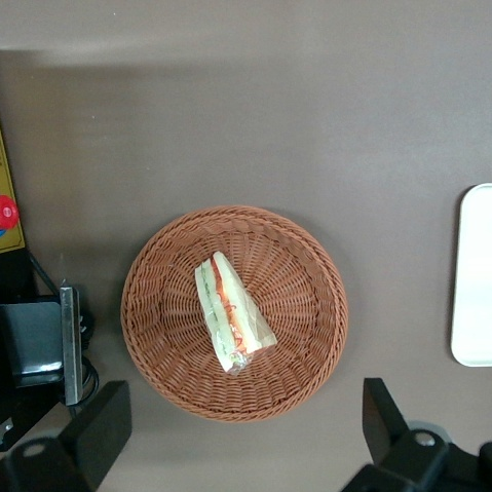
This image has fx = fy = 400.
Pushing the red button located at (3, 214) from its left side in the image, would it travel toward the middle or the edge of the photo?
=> the middle
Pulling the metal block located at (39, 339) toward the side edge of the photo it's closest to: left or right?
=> left
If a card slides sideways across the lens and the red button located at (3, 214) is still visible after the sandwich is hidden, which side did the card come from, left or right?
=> right
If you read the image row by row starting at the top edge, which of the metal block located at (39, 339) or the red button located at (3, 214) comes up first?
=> the red button
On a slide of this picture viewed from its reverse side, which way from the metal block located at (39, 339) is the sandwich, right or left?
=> left
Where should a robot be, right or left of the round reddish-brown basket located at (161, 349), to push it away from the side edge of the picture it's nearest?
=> left
